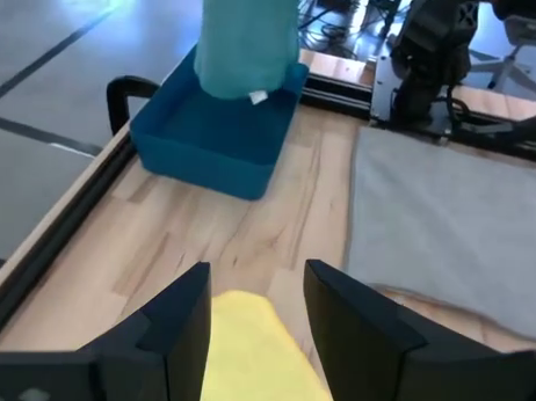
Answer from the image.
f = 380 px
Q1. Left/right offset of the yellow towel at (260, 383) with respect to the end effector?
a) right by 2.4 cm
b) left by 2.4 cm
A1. a

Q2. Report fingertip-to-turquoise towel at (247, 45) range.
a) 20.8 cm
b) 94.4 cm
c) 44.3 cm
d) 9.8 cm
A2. c

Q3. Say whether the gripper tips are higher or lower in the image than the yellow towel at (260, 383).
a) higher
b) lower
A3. a

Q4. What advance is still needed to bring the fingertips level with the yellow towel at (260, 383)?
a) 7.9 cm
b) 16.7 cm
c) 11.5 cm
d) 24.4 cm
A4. b

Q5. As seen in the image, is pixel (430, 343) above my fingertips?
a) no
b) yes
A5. a

